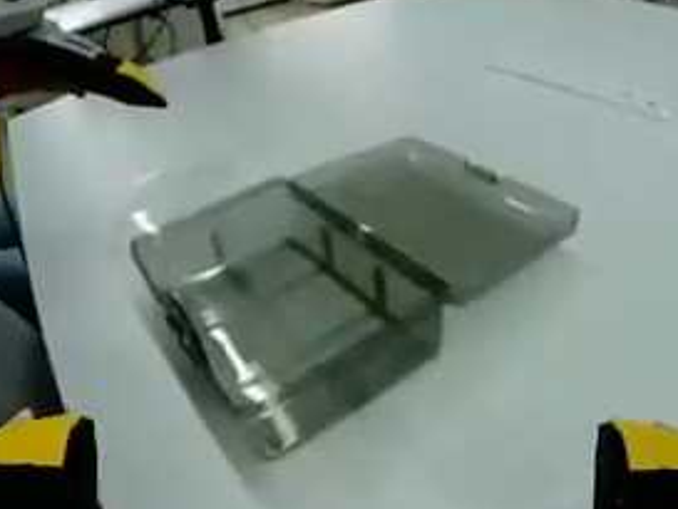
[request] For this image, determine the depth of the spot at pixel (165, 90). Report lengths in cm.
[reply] I'd estimate 71.3 cm.
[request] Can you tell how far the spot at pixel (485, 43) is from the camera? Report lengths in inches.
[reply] It's 28.0 in away.
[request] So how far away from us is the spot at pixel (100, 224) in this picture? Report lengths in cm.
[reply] Approximately 42.5 cm.
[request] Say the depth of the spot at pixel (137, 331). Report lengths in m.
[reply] About 0.314 m.
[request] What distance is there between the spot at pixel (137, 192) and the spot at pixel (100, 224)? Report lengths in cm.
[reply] I get 5.5 cm.
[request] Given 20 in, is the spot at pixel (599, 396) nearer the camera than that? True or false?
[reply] True.
